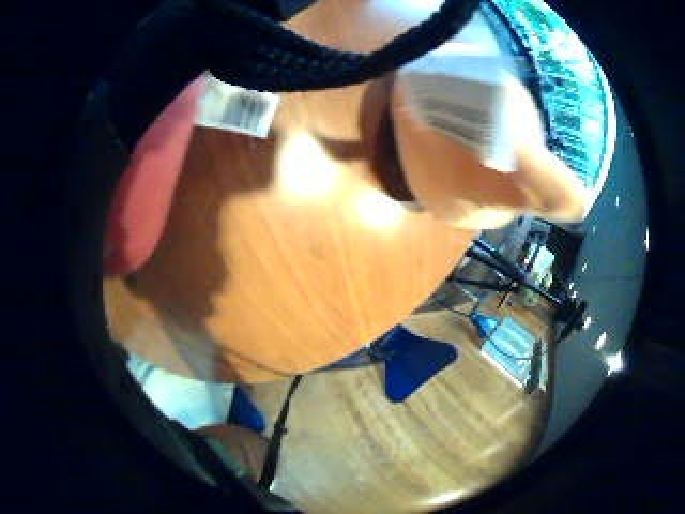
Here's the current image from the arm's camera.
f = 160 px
**Question:** Need the closer of the spot at (298, 155) and the spot at (457, 292) to the camera.
**Answer:** the spot at (298, 155)

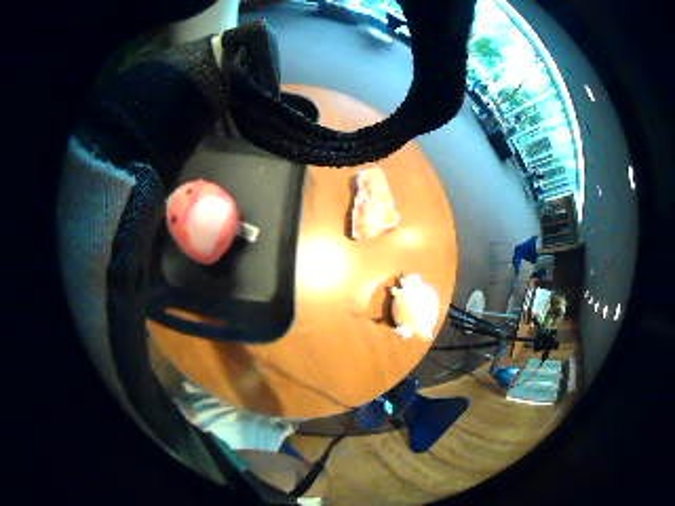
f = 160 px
**Question:** Need the closer of the spot at (422, 317) and the spot at (317, 100) to the camera.
**Answer:** the spot at (422, 317)

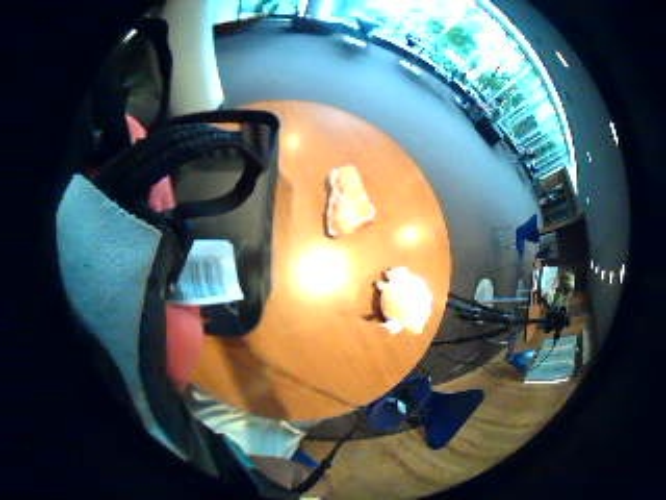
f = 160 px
**Question:** Need the closer of the spot at (423, 140) and the spot at (229, 236) to the camera.
**Answer:** the spot at (229, 236)

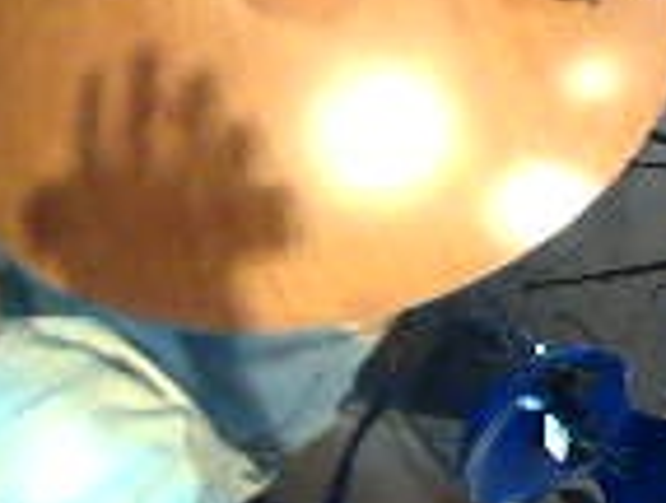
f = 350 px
**Question:** Need the closer of the spot at (151, 146) and the spot at (575, 379) to the camera.
**Answer:** the spot at (151, 146)

